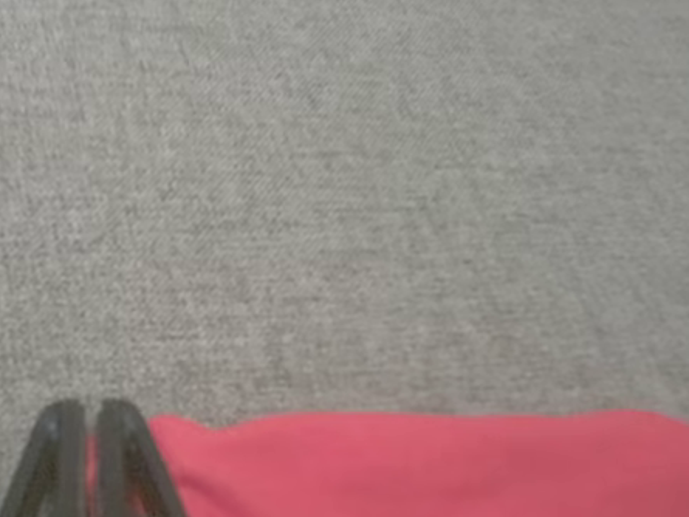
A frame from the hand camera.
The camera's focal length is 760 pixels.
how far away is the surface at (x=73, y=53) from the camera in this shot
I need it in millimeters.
130 mm from the camera.
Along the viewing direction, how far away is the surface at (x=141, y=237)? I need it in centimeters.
I'd say 11.6 cm.
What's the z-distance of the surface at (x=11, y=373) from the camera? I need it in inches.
Looks like 3.7 in.
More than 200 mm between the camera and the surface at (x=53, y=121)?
No.
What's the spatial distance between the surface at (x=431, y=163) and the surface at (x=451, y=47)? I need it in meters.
Somewhere around 0.035 m.
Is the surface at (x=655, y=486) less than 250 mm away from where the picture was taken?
Yes.
